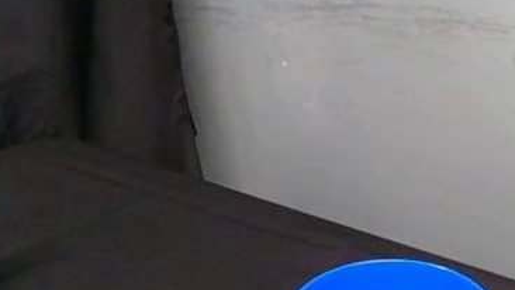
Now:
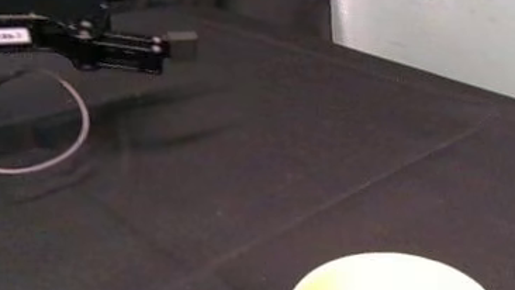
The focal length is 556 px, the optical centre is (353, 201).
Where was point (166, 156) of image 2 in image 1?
out of view
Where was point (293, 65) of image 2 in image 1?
[145, 212]
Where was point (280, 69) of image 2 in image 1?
[130, 219]
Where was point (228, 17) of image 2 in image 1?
[87, 152]
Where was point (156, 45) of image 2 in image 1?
out of view
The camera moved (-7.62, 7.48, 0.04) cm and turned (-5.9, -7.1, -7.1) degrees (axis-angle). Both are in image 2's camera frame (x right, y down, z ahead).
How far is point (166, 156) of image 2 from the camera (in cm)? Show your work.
Same point in image 1: out of view, so can't triangulate
Estimated depth ≈ 41.2 cm
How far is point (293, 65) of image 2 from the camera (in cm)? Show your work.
Same point in image 1: (145, 212)
Lens distortion: small
With the camera's turn undone = (145, 212) rotated by (5.9, 7.1, 7.1) degrees = (223, 135)
Parallax in x = 223 - 293 = -70 px
Pixels from centre = 223 - 353 = -130 px
Depth = (focal length · move right - pixels from centre · move ahead) / parallax = (556 · (-7.62) - (-130) · 0.04) / (-70) = (-4236.72 - (-5.2)) / (-70) = -4231.52 / (-70) = 60.5 cm
